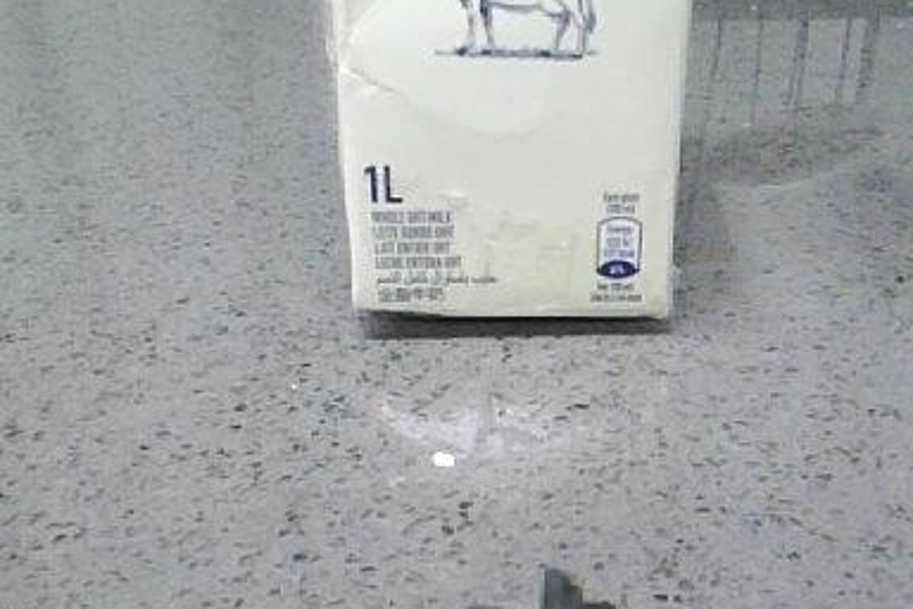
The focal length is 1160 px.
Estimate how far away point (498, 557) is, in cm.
20.8
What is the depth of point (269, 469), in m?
0.231
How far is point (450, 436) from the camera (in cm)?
24.1
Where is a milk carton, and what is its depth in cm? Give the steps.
Pixel: (509, 27)
Endpoints: (338, 105), (681, 105)
Size in the image = 681 − 338 = 343 px
True size ≈ 7.2 cm
Distance = focal length × true size ÷ size in the image = 1160 × 7.2 ÷ 343 = 24.3 cm
